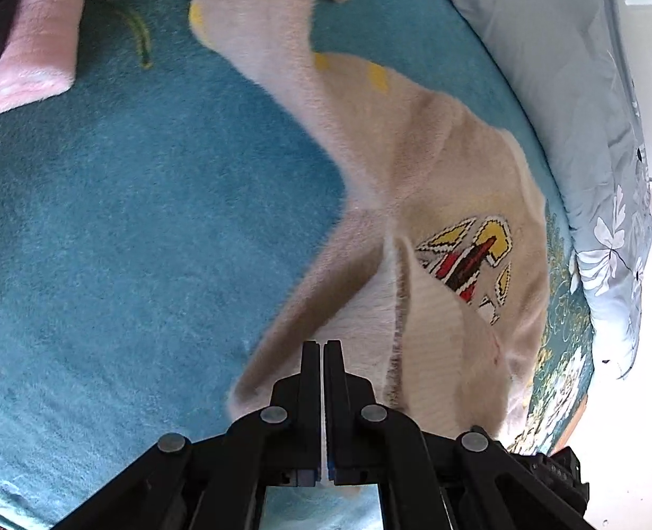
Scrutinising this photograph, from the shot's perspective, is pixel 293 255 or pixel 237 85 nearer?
pixel 237 85

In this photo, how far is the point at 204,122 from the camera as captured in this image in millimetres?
185

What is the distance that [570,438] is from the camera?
35.68 inches

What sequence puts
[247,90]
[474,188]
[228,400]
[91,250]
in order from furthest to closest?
1. [474,188]
2. [228,400]
3. [247,90]
4. [91,250]

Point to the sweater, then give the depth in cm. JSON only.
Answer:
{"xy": [424, 178], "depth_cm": 24.1}

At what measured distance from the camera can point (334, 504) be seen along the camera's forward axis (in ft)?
1.030

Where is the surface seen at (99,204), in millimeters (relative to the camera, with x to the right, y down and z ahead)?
(-139, -38, 164)

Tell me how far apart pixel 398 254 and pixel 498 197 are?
14.5 centimetres

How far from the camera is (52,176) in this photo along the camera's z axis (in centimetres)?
14.3

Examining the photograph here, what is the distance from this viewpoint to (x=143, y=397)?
0.644ft

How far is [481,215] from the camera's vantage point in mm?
283

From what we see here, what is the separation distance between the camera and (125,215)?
17.3 cm

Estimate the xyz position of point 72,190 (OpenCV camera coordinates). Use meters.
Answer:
(-0.156, -0.046, 0.152)

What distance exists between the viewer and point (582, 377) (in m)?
0.747

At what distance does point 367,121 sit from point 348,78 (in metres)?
0.034

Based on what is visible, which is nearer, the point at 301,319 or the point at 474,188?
the point at 301,319

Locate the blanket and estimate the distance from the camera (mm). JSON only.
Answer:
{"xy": [116, 220], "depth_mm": 171}

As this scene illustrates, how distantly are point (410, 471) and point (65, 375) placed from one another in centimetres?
22.9

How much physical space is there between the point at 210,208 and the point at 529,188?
32.7 centimetres

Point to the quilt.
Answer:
(556, 35)
